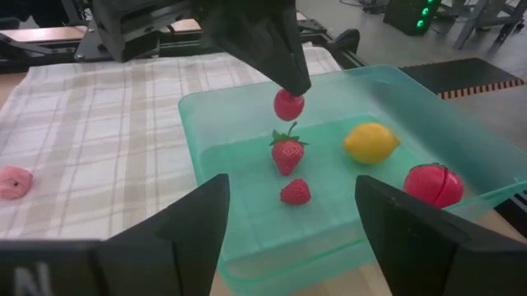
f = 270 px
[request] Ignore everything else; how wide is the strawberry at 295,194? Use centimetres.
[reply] 2.6 centimetres
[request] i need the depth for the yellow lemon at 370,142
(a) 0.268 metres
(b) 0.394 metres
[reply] (a)
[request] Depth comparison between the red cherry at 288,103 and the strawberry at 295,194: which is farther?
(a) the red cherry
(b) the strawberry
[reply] (b)
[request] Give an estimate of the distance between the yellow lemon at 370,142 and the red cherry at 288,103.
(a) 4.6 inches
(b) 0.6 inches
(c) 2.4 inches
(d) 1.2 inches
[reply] (a)
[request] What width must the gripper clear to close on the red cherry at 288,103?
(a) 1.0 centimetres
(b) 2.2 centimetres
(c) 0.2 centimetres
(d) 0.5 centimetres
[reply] (b)
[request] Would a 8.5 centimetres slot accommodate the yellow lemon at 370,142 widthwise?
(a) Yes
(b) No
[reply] (a)
